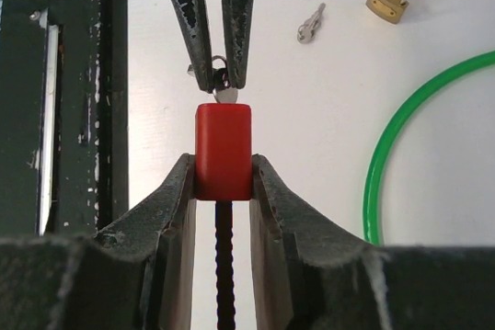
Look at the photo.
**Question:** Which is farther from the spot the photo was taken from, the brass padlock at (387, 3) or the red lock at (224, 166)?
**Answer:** the brass padlock

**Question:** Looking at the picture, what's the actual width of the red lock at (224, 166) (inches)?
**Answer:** 0.7 in

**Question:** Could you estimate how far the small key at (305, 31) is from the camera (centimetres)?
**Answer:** 39.3 cm

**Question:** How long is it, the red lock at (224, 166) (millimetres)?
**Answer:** 30 mm

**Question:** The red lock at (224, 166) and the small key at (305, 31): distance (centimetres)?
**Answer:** 29.9 cm

